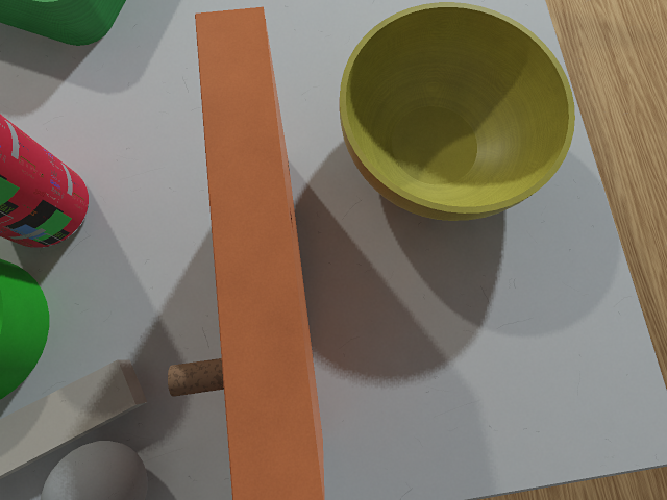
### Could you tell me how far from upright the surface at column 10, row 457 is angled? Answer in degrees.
~90 degrees

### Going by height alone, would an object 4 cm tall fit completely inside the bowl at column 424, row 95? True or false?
true

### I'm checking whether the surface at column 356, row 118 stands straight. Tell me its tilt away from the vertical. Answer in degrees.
~35 degrees

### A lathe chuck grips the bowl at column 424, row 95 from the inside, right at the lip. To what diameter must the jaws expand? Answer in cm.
~15 cm

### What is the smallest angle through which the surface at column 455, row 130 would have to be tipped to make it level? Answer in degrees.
~0 degrees

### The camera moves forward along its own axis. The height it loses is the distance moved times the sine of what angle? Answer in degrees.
~76 degrees

